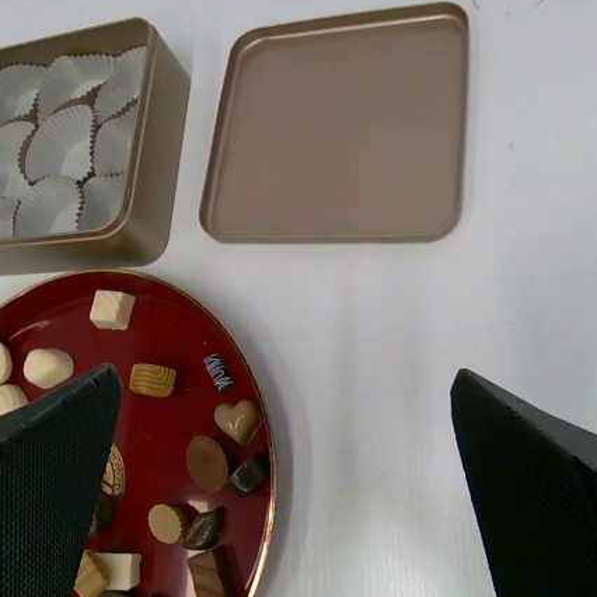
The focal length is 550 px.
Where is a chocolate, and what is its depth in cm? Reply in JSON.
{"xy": [205, 529], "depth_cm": 33.0}
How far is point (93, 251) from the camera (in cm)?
39.3
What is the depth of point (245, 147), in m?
0.42
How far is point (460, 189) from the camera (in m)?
0.35
